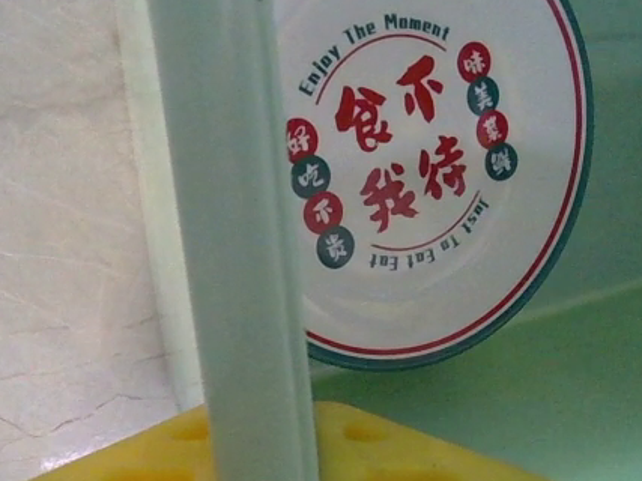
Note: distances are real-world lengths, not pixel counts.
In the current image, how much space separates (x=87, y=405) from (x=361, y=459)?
0.192 metres

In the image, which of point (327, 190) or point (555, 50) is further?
point (555, 50)

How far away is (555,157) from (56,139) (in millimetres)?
201

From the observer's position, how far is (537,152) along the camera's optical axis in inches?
9.90

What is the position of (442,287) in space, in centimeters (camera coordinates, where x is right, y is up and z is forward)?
(4.9, -1.9, 24.6)

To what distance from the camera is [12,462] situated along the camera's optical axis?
223 millimetres

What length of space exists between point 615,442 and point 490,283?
74 mm

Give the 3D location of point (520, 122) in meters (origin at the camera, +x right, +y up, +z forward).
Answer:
(0.082, 0.049, 0.246)

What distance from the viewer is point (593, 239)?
32.8cm

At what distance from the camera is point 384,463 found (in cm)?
7.3

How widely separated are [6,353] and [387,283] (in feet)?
0.484

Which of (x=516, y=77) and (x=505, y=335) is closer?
(x=516, y=77)

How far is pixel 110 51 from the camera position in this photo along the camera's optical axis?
0.212 meters

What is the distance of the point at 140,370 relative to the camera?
0.785 feet

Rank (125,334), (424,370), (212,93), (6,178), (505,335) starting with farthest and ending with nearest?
(505,335)
(424,370)
(125,334)
(6,178)
(212,93)

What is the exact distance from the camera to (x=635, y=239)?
34.2 centimetres

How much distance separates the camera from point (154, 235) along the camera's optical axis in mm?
226

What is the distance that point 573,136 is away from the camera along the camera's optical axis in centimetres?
25.3

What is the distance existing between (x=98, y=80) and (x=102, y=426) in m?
0.137

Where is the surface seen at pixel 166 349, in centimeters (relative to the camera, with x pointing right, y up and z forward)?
(-6.4, -4.5, 24.2)

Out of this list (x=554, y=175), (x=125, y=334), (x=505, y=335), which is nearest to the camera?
(x=125, y=334)

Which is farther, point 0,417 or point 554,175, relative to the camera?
point 554,175

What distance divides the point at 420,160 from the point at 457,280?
54 millimetres
